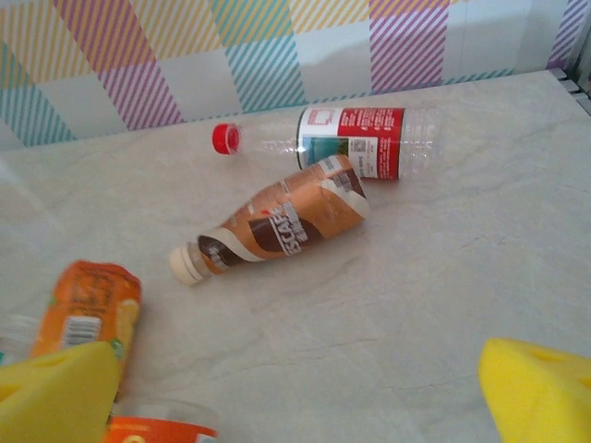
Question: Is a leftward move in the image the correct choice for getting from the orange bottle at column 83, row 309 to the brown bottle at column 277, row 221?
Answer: no

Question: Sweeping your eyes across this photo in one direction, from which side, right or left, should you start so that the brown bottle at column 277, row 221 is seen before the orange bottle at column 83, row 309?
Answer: right

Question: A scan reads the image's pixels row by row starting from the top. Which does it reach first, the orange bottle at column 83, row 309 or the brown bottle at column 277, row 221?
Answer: the brown bottle

